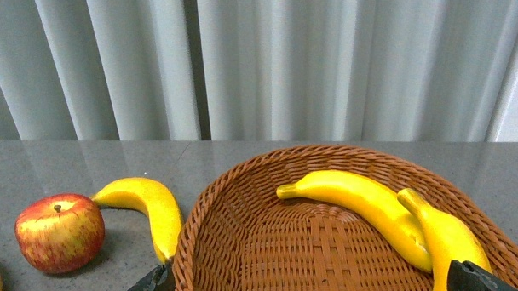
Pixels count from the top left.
Projected onto the approach axis, the distance from the fingertips to the apple at [60, 231] comes to 16.9 cm.
From the fingertips, the distance to the banana at [145, 195] comes to 33.1 cm.
